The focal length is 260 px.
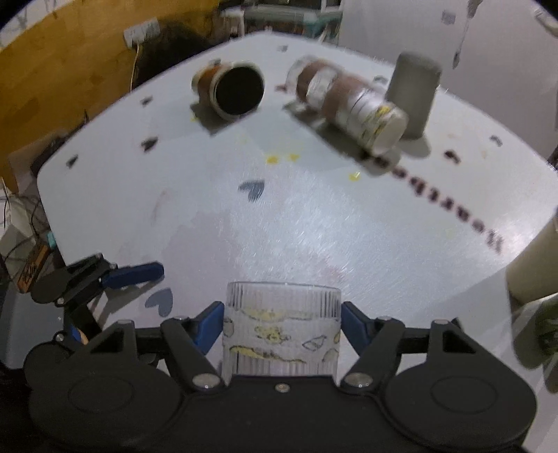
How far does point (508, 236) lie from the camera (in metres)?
0.247

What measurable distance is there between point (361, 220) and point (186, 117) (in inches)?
12.18

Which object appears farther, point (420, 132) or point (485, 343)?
point (420, 132)

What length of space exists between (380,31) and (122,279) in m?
1.292

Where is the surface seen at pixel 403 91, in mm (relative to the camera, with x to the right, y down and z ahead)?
(156, -200, 276)

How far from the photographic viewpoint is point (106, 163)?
0.322m

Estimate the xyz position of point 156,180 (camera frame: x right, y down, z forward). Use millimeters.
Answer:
(-164, -78, 297)

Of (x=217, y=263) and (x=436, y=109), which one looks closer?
(x=217, y=263)

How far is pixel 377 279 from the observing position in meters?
0.230

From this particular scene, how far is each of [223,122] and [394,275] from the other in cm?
30.7

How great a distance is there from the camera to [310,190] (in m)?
0.281

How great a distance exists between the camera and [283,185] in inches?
11.19

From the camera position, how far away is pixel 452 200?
27.3cm

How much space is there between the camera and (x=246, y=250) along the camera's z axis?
24.7 centimetres

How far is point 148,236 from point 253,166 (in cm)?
14.7

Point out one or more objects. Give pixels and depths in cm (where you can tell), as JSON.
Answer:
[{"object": "brown-banded cup", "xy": [230, 89], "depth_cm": 32.4}, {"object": "cream container", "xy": [534, 268]}, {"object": "white table", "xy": [314, 223], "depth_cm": 26.0}, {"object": "grey cylinder", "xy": [415, 91], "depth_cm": 26.7}, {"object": "clear ribbed glass cup", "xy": [281, 329]}]

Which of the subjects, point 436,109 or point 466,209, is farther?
point 436,109

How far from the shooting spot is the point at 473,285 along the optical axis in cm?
22.1
